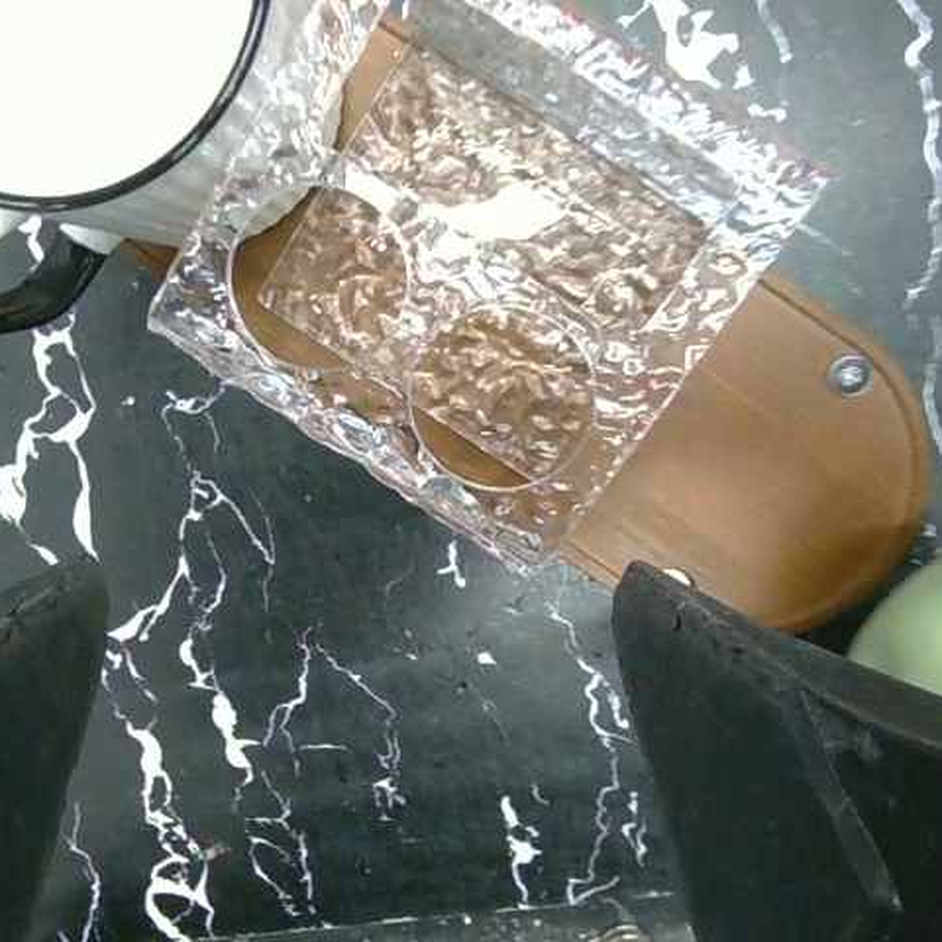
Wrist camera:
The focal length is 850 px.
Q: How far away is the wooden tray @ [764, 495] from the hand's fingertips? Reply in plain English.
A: I estimate 15.2 cm.
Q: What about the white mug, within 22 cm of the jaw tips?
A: Yes
